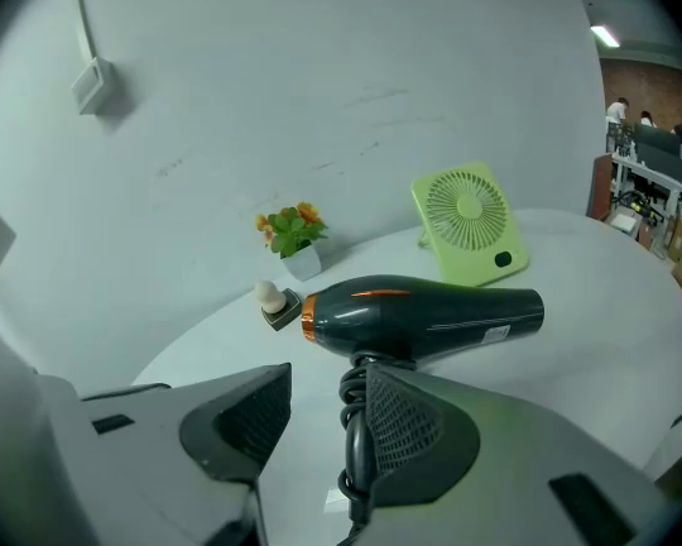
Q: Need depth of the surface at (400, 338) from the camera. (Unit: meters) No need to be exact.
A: 0.15 meters
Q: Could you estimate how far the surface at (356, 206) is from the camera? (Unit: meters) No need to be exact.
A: 0.38 meters
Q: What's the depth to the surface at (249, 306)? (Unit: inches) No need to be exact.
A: 15 inches
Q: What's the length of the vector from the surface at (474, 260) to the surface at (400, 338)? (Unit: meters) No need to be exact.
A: 0.15 meters
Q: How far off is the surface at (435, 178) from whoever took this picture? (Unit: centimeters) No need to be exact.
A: 23 centimeters
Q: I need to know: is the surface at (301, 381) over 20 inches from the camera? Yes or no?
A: No
